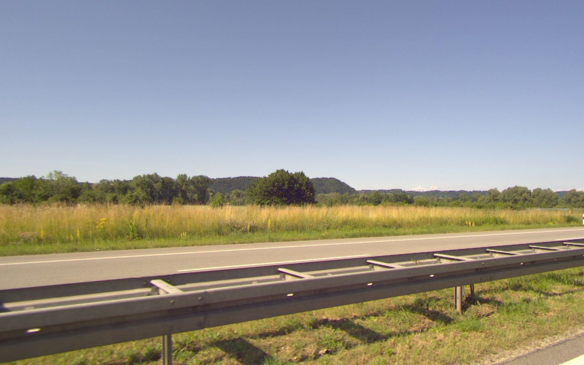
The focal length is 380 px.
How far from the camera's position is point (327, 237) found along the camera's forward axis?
17.3m

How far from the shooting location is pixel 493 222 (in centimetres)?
2886

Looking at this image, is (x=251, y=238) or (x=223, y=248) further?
(x=251, y=238)

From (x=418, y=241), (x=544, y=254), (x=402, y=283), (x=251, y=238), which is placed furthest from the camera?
(x=251, y=238)

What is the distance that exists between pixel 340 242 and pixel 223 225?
797 cm

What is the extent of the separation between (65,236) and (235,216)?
27.9ft

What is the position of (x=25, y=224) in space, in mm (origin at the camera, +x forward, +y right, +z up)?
(15747, -11525, -1724)

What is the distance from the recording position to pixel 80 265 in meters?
8.66

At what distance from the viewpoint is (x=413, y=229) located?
74.0 ft

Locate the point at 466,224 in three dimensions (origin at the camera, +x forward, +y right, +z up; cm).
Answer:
(2624, 1193, -274)

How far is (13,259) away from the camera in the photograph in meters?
9.68

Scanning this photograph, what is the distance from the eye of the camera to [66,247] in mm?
12712

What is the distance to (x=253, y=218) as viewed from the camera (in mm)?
22094

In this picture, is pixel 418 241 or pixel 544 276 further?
pixel 418 241

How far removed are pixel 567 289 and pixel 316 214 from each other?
19.3 metres

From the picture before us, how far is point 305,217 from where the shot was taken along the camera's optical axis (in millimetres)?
24260

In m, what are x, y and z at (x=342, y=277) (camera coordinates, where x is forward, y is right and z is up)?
(3.70, 0.49, -0.90)

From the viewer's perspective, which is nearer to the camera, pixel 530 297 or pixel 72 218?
pixel 530 297

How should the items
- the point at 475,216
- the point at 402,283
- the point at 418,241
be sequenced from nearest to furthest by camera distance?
the point at 402,283
the point at 418,241
the point at 475,216

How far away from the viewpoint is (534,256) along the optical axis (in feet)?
19.3

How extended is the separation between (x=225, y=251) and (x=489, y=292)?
25.3 ft

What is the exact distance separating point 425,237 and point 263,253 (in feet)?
30.4

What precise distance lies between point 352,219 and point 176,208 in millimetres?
11726
